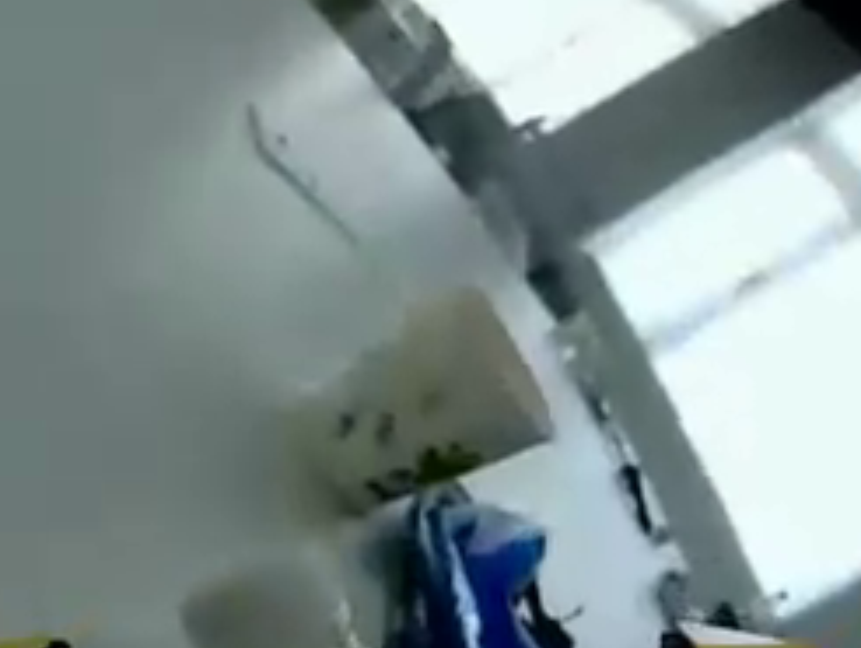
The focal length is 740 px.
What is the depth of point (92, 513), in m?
0.164
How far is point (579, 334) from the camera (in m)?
1.564
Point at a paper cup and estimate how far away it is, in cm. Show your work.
Position in the image: (446, 397)
Opposite edges: (383, 345), (449, 476)
Span in the image = √((449 − 383)² + (476 − 345)²) = 147 px
Physical span ≈ 5.2 cm
Depth = focal length × physical span / span in the image = 740 × 5.2 / 147 = 26.2 cm
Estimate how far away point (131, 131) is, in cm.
28.5
